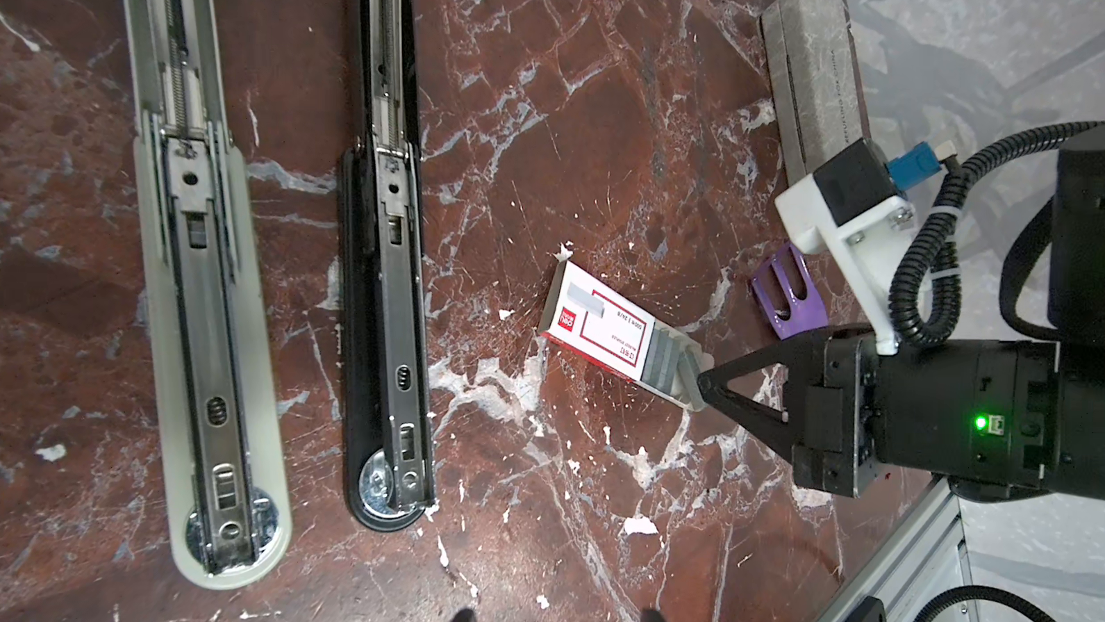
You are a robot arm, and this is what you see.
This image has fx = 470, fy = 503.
The span of the box at (594,321) from edge to edge is 42 mm.
The distance between the lens and the box at (594,321) is 259 mm.
